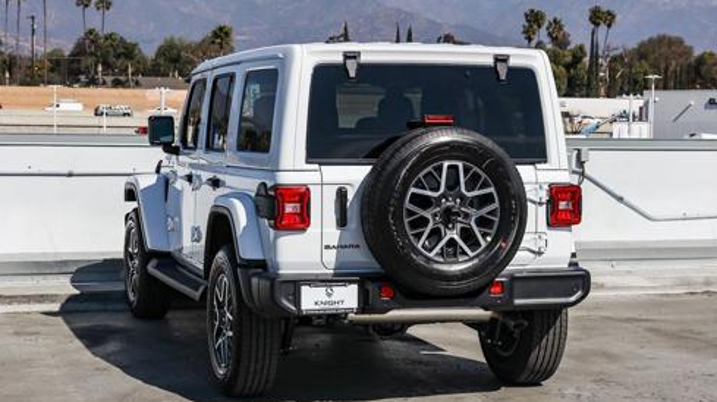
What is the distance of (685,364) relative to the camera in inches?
367

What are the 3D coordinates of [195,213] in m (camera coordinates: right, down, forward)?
(-1.19, 0.09, 9.17)

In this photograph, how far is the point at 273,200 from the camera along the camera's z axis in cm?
727

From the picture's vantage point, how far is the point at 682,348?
32.8 ft

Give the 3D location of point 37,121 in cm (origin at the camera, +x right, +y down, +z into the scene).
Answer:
(-1878, -467, 7314)

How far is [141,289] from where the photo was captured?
10.9 metres

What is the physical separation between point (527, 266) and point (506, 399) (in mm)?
944

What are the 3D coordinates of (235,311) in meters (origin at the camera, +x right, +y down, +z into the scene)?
(-0.75, 0.67, 7.62)

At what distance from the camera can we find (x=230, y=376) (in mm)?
7811

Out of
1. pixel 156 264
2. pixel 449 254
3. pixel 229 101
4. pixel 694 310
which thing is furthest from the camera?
pixel 694 310

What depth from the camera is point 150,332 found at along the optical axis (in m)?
10.5

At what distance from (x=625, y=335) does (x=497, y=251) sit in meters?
3.67

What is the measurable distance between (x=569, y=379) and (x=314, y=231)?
2.46 metres

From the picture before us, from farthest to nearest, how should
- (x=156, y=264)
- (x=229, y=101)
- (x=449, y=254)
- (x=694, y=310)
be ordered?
(x=694, y=310), (x=156, y=264), (x=229, y=101), (x=449, y=254)

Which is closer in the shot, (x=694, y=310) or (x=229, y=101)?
(x=229, y=101)

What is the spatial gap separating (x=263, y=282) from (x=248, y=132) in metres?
1.19

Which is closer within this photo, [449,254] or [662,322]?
[449,254]

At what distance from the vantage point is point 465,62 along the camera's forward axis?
781cm

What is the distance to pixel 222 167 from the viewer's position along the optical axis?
333 inches

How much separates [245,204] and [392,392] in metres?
1.61

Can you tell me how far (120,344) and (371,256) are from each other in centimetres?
332

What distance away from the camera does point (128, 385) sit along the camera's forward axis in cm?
837

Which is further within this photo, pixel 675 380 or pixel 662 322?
pixel 662 322
